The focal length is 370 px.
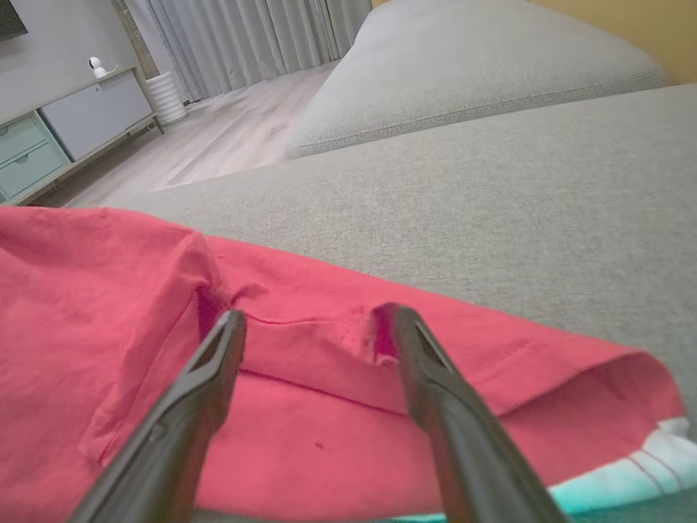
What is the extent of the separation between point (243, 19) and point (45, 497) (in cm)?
398.3

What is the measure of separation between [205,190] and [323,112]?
0.32 meters

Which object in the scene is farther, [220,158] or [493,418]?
[220,158]

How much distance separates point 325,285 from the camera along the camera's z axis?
183 millimetres

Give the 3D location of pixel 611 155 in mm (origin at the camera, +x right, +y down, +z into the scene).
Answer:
(163, -66, 246)

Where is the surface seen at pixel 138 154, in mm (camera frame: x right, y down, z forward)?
(-1472, -756, 2513)

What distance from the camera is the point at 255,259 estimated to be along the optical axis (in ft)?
0.65

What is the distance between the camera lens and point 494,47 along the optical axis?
622mm

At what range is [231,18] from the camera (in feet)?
10.93

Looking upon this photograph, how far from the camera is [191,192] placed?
0.40 meters

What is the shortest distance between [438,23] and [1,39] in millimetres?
2539

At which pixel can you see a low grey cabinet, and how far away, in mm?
(90,113), 2201 mm

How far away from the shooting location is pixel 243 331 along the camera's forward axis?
0.10m

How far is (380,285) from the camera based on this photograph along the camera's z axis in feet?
0.58

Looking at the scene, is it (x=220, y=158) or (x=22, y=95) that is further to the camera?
(x=22, y=95)

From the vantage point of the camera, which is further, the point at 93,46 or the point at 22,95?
the point at 93,46

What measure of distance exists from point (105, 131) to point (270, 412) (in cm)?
281.8

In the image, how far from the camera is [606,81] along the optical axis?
496 millimetres
